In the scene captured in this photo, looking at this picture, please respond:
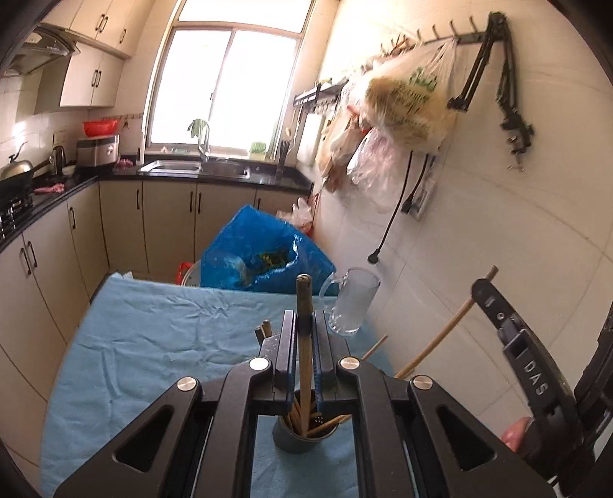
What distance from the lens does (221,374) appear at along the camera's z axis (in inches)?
14.69

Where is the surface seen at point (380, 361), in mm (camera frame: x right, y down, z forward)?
(176, 243, 486)

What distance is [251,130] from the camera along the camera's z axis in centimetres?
172.2

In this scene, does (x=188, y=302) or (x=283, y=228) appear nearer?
(x=188, y=302)

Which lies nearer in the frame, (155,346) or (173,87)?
(155,346)

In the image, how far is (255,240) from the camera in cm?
82.5

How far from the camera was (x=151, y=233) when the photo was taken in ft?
4.315

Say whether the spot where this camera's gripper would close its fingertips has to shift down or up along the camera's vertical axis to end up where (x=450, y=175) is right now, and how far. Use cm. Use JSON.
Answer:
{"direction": "up", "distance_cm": 23.6}

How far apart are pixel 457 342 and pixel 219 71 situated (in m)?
2.196

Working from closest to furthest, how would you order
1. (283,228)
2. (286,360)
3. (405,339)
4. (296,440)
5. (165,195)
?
(286,360) < (296,440) < (405,339) < (283,228) < (165,195)

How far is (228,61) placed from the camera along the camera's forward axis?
1.348 meters

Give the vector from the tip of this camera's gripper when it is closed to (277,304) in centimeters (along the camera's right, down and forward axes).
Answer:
(-6.7, 8.7, 45.5)

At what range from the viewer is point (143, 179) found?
1131mm

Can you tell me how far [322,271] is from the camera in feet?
2.655

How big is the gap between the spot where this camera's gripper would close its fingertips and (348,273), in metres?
0.397

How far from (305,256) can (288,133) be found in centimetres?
130.4

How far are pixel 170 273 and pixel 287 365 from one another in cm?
170.7

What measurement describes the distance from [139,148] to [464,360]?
2.038m

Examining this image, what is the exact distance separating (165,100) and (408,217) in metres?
2.022

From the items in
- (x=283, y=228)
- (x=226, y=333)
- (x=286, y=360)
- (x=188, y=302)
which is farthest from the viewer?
(x=283, y=228)

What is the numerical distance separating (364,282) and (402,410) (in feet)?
1.479

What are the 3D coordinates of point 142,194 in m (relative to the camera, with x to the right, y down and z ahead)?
(-1.005, -0.383, 1.175)

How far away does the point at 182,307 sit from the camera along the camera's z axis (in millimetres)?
484

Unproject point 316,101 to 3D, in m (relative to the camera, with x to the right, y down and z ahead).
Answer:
(0.073, -0.966, 1.242)

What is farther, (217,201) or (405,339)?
(217,201)

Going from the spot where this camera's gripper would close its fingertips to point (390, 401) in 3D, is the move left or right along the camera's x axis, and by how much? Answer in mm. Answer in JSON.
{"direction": "right", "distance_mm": 26}

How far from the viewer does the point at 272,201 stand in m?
1.437
